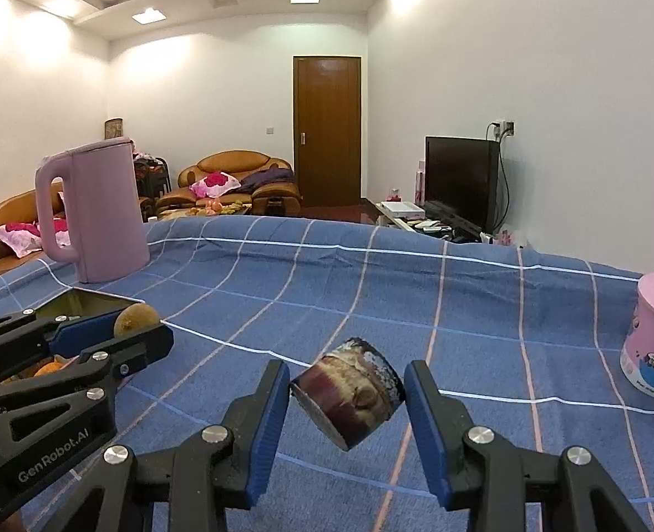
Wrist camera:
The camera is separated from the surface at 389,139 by 3.40 m.
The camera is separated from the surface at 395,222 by 2.10 m.
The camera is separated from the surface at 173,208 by 3.30 m.
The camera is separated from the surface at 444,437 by 0.07 m.
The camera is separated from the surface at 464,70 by 1.72 m.
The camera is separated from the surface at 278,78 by 3.90 m.
